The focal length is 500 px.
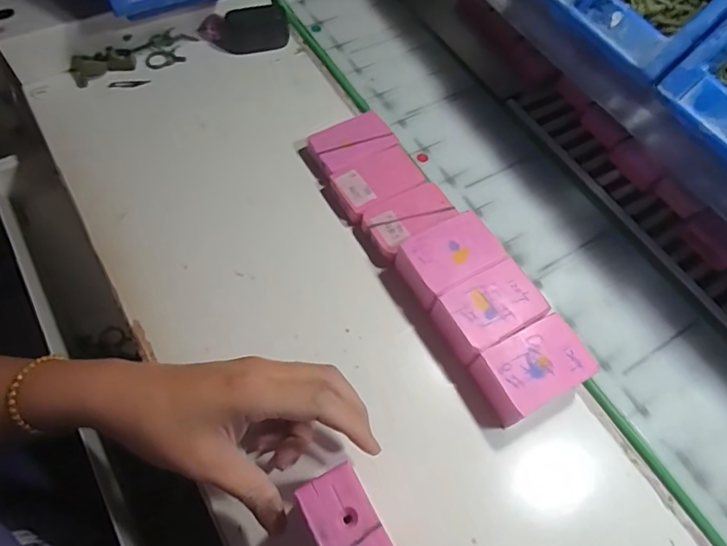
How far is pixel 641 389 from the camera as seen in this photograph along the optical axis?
0.360 metres

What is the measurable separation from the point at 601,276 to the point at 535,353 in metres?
0.112

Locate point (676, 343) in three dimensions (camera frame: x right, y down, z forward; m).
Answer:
(0.236, 0.053, 0.380)

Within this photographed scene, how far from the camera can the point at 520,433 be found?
349 mm

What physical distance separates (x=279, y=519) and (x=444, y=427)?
12.8cm

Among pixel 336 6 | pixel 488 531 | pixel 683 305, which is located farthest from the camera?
pixel 336 6

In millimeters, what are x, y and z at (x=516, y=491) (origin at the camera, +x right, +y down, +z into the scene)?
(101, 145, 333)

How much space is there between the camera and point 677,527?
1.083 feet

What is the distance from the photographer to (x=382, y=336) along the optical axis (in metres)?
0.373

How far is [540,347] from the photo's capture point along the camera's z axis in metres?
0.340

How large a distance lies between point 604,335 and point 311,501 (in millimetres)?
251

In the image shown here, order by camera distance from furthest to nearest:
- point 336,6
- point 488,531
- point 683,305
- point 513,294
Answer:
point 336,6 > point 683,305 > point 513,294 > point 488,531

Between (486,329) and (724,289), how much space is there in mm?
227

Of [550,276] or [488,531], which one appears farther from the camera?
[550,276]

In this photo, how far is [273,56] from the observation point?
51.0 cm

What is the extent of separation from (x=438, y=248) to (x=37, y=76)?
15.99 inches

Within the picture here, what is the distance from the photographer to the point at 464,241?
37.8 centimetres

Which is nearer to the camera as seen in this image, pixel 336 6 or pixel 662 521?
pixel 662 521

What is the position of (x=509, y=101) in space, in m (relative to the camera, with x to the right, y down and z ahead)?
(0.144, -0.169, 0.498)

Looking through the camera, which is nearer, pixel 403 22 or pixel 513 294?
pixel 513 294

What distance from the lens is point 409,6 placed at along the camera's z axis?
55.2 cm

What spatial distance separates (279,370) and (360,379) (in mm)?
85

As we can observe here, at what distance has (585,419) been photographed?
1.174 feet
